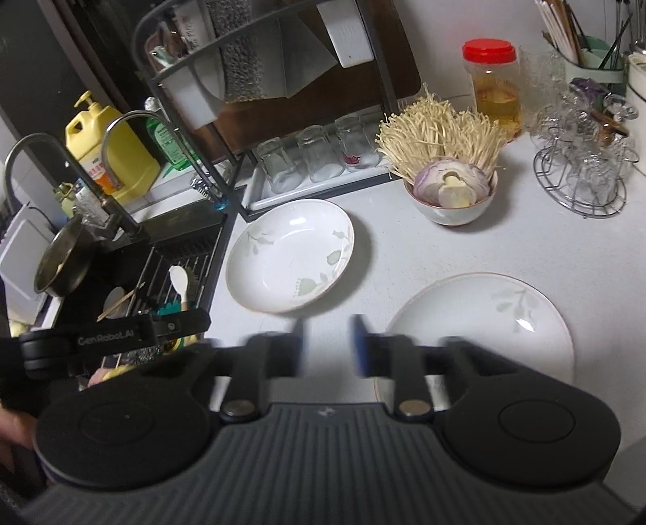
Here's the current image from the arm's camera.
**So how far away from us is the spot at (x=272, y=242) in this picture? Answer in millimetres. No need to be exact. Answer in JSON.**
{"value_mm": 444}

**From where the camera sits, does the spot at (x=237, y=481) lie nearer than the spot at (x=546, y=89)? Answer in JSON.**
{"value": true}

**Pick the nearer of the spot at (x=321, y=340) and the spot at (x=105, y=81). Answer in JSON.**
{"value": "spot at (x=321, y=340)"}

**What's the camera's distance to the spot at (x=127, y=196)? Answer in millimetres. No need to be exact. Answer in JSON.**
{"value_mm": 665}

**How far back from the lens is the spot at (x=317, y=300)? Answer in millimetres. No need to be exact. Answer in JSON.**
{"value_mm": 367}

